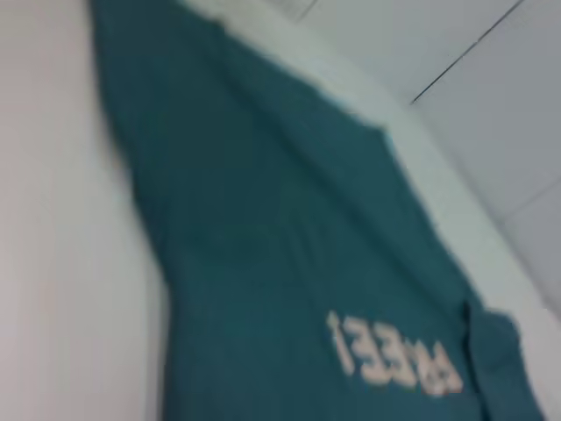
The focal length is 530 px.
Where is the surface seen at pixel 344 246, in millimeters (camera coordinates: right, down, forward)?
(67, 31, 508)

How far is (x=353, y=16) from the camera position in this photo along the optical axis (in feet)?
3.513

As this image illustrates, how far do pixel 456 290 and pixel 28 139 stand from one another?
49.7 cm

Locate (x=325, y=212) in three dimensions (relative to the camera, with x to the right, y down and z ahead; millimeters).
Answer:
(50, -1, 528)

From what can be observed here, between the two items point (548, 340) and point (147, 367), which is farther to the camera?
point (548, 340)

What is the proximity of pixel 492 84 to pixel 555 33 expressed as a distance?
0.148 metres

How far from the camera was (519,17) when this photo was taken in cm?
114.4

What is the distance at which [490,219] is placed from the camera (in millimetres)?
1047

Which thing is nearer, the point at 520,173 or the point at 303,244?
the point at 303,244

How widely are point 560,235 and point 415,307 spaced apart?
0.567 meters

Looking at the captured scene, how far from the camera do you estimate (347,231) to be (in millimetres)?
533

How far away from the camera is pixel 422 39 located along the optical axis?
3.798 ft

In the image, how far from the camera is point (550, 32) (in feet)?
3.551

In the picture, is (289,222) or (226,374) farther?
(289,222)

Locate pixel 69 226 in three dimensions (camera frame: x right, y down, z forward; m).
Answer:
(-0.112, 0.007, 0.294)

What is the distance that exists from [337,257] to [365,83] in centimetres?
66.2

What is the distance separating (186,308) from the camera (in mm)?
304

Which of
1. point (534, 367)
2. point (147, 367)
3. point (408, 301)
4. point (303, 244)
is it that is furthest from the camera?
point (534, 367)

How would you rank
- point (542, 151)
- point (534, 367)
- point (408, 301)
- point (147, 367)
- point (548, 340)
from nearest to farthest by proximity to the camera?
point (147, 367) < point (408, 301) < point (534, 367) < point (548, 340) < point (542, 151)

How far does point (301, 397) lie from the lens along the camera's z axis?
32.6cm

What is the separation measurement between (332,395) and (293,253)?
12.2 centimetres

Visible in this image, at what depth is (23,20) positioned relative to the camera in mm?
392
